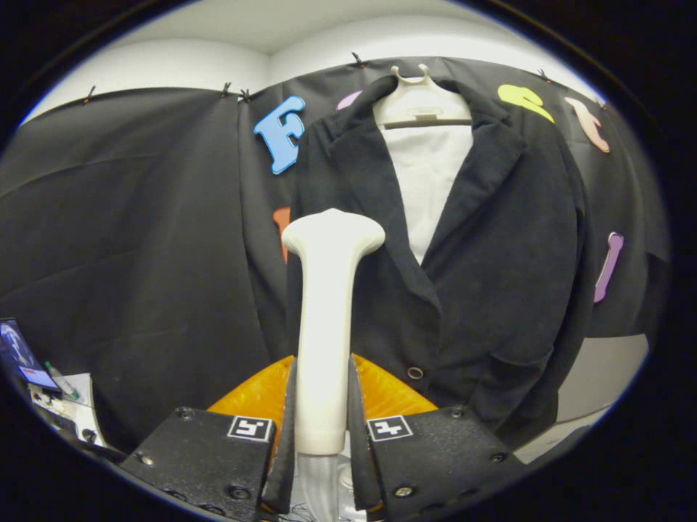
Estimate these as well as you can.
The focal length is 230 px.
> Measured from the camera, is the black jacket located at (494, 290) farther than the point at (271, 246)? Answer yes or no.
no
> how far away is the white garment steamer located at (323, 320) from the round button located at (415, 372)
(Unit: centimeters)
roughly 20.2 cm
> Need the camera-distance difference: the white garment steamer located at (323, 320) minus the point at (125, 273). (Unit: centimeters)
roughly -35.4 cm
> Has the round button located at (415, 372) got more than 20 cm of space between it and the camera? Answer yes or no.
yes
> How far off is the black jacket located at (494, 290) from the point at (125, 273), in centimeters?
roughly 90.6 cm
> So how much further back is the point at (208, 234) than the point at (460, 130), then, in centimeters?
roughly 52.4 cm
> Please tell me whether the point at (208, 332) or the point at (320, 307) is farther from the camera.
the point at (208, 332)
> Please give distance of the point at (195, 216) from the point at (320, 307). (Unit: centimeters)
roughly 78.4 cm
